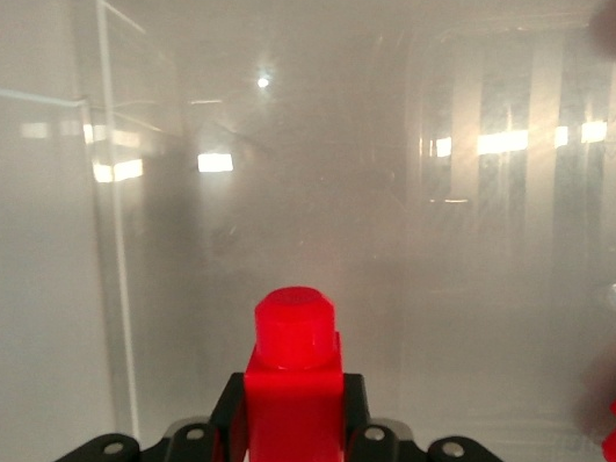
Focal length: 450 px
the red block located at (295, 401) camera depth: 0.138m
pixel (368, 91) to the red block located at (295, 401) straight line: 0.140m
pixel (180, 49) depth (from camera): 0.215m
sensor-to-pixel (267, 195) distance: 0.219m
pixel (521, 312) distance to camera: 0.215m
